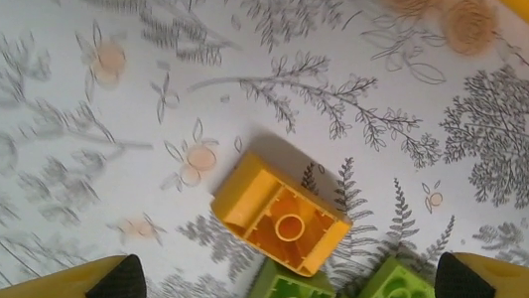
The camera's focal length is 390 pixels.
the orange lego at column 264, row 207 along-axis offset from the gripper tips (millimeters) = 66
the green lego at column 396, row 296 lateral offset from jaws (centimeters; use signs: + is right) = +5.9
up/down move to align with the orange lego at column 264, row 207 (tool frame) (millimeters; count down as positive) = +30
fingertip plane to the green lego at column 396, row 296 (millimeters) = 78
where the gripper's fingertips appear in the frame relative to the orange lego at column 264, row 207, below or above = below
